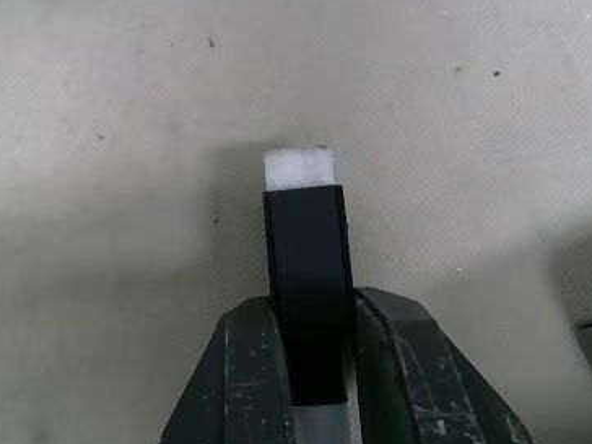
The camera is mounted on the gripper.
[request] Find the depth of pixel (270, 93).
[reply] 4.5 in.
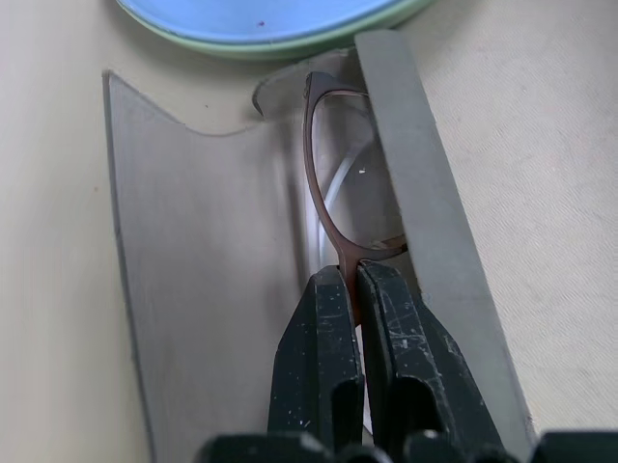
[request] Find the depth of pixel (322, 330).
[reply] 2.8 in.
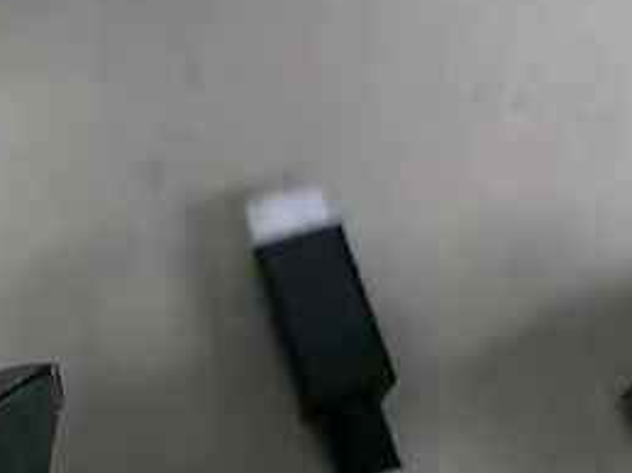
[request] Find the depth of the black cap near (320, 330).
[reply] 5.3 in.
